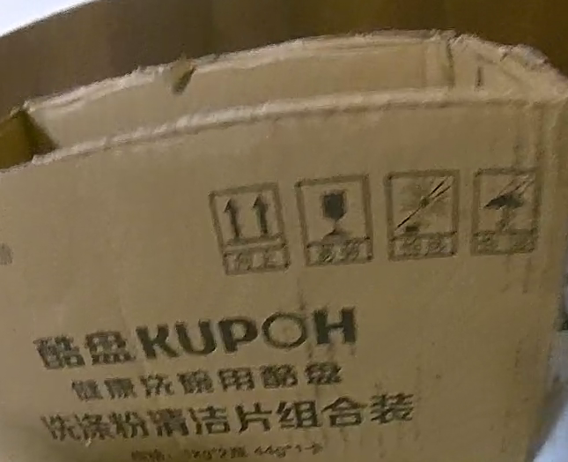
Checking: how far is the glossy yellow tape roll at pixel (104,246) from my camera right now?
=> I can't answer that: there isn't a glossy yellow tape roll in the photo.
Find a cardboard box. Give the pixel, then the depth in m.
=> (258,311), 0.149 m
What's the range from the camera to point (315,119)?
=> 0.124 m.
